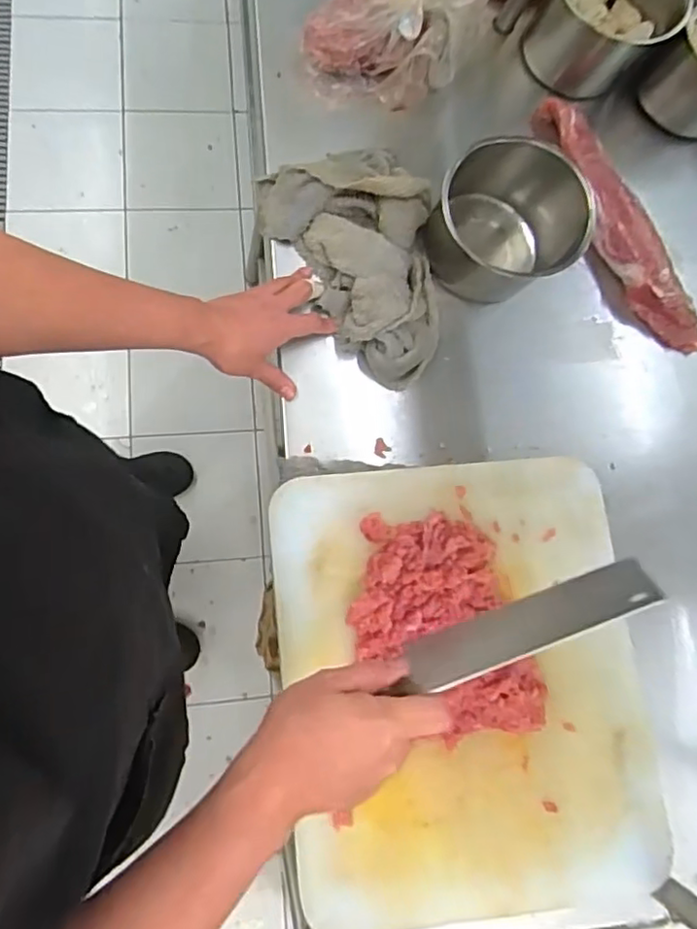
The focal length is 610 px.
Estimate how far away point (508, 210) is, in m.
0.597
